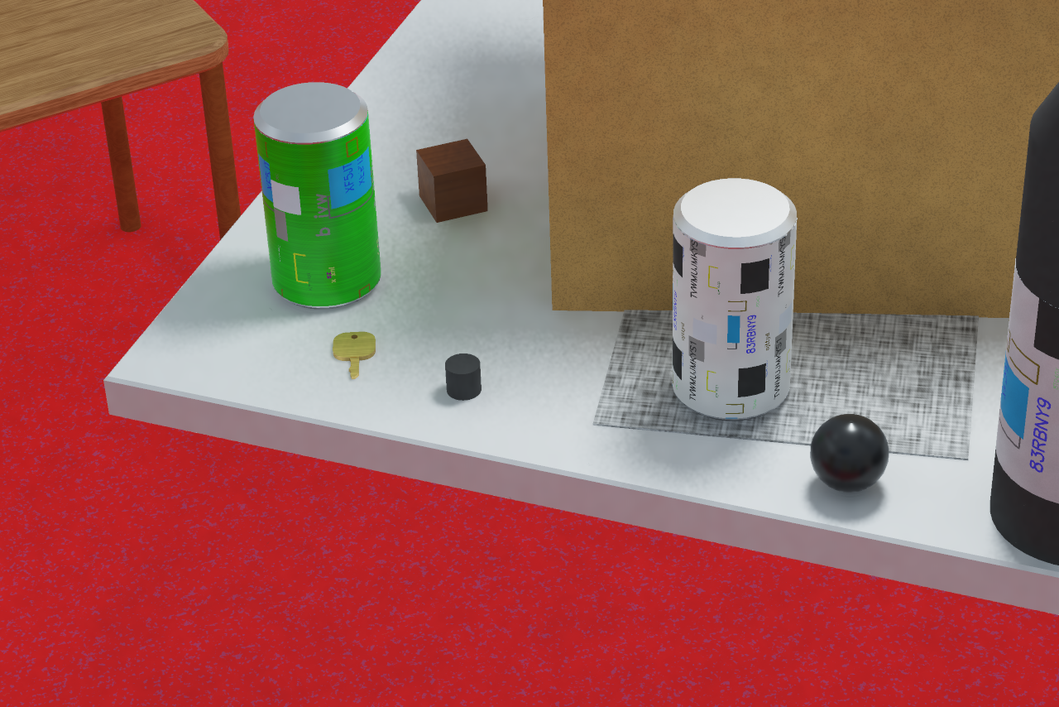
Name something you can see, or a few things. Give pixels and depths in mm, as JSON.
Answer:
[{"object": "can", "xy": [318, 194], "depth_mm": 1383}, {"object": "ball", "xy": [849, 453], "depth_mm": 1255}]

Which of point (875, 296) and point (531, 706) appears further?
point (531, 706)

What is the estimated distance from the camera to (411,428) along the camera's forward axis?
1.339 metres

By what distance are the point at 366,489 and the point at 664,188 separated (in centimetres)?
146.5

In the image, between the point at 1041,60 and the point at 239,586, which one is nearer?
the point at 1041,60

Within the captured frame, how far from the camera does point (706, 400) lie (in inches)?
52.14

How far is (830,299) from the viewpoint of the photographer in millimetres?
1408

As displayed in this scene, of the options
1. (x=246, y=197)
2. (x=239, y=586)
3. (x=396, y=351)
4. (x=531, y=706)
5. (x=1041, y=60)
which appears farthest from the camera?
(x=246, y=197)

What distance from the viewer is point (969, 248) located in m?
1.380

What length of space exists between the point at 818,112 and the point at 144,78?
147.7 centimetres

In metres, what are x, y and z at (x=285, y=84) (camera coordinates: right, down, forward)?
(-0.361, -0.399, 3.559)

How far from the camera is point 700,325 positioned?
1298 millimetres

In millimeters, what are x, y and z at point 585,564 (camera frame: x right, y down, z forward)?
(62, 234, 2672)

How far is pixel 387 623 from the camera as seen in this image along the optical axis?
2.603m

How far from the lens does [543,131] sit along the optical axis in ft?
5.228

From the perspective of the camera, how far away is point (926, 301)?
140.4 cm

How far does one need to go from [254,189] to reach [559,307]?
1950 millimetres

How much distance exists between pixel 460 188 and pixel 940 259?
0.306 metres
